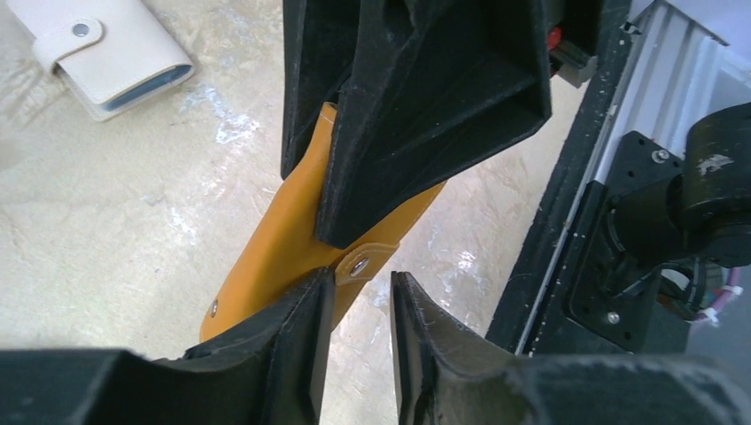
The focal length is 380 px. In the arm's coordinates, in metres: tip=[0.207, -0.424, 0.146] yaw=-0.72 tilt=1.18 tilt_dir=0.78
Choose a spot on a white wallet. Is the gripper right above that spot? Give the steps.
White wallet: pixel (103, 44)
Going straight down, the gripper lands at: (358, 280)
Offset right in the image ≈ -0.172 m
Offset up in the image ≈ 0.172 m
Image right, in the arm's axes = (cos(yaw), sin(yaw)) = (cos(-0.72), sin(-0.72)) = (0.752, -0.659)
Image up, in the arm's axes = (-sin(yaw), cos(yaw)) = (0.659, 0.752)
Move = offset right × image right + offset up × image up = -0.172 × (0.752, -0.659) + 0.172 × (0.659, 0.752) = (-0.016, 0.243) m
Goal = tip + move = (0.207, -0.424) + (-0.016, 0.243) = (0.191, -0.181) m
Distance to move = √((-0.016)² + 0.243²) = 0.244 m
Lined up (within 0.02 m)? 0.244 ≥ 0.02, so no
